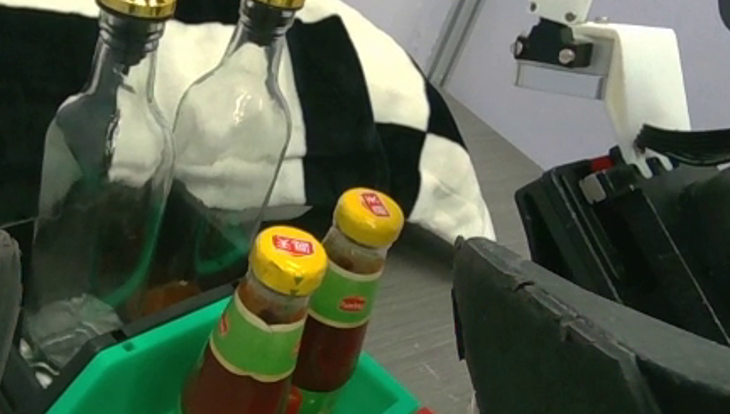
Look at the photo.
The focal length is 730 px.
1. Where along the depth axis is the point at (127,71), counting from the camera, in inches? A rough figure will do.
12 inches
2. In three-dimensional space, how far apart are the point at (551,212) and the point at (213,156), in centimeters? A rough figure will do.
20 centimeters
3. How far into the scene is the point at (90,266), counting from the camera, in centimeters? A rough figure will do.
36 centimeters
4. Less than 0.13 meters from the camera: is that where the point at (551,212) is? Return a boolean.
false
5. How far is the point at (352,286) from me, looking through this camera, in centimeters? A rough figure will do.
37 centimeters
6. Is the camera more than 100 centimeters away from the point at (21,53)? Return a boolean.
false
